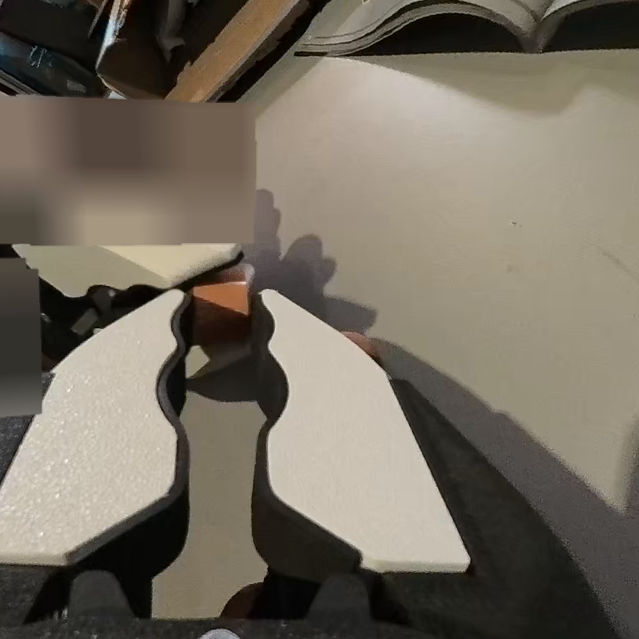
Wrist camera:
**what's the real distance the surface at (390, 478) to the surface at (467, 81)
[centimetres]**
roughly 19.6 cm

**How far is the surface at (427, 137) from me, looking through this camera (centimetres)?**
Close to 22.4 cm.

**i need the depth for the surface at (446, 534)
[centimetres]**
Somewhere near 7.2 cm.

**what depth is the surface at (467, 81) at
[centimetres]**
Looks like 22.1 cm.

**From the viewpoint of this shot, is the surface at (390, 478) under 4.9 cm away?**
No.

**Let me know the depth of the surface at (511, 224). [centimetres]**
18.6 cm.

